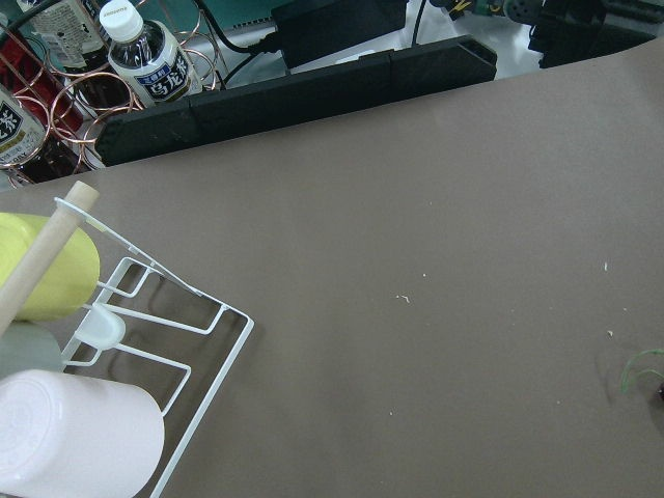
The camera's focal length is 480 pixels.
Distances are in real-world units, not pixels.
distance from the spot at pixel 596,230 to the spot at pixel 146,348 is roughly 15.3 inches
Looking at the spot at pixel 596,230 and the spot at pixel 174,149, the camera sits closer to the spot at pixel 596,230.
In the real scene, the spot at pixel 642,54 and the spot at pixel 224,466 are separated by 20.6 inches, point to point.
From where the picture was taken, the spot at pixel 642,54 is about 18.0 inches away.
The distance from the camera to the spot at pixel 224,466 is 14.3 inches.
